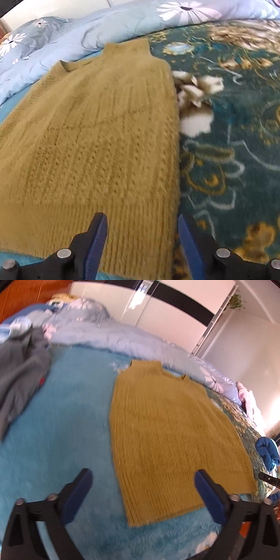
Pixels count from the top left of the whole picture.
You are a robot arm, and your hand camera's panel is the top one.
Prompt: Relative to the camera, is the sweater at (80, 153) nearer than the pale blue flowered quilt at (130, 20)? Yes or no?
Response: Yes

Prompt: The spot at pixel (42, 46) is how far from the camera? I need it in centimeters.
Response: 105.0 cm

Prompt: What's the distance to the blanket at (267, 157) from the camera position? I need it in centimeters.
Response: 16.3 cm

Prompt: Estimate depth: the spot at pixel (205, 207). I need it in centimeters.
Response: 15.6 cm

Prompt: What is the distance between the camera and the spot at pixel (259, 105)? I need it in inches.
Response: 8.2 in

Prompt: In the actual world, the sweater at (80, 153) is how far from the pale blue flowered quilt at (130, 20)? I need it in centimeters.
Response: 52.9 cm

